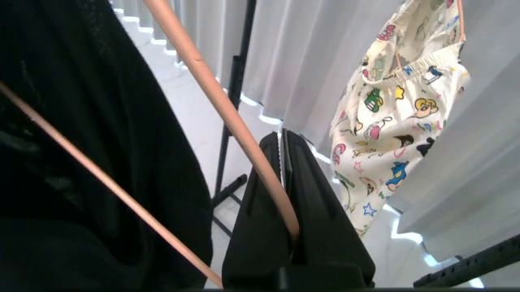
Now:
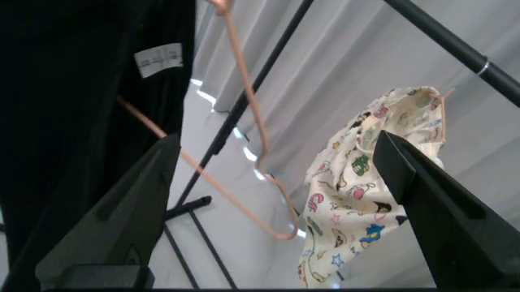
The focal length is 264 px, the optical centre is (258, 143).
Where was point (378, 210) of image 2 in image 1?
[402, 145]
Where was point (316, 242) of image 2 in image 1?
[351, 194]
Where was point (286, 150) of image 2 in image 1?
[304, 103]
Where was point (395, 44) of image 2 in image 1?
out of view
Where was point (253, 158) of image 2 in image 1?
[276, 122]
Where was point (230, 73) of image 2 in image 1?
[222, 45]
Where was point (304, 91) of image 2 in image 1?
[302, 35]
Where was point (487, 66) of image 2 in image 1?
out of view
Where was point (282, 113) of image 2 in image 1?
[287, 67]
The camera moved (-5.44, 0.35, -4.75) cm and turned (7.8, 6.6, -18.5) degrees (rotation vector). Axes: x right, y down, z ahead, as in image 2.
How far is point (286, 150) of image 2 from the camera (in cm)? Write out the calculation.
In image 1: (304, 103)
Lens distortion: small
Without the rotation = (304, 103) rotated by (-7.8, -6.6, 18.5) degrees = (278, 150)
Disparity in x = 278 − 286 = -8 px, too small to triangulate
Estimated depth ≈ 162.3 cm
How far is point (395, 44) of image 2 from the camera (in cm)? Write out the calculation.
In image 1: out of view, so can't triangulate
Estimated depth ≈ 109.0 cm
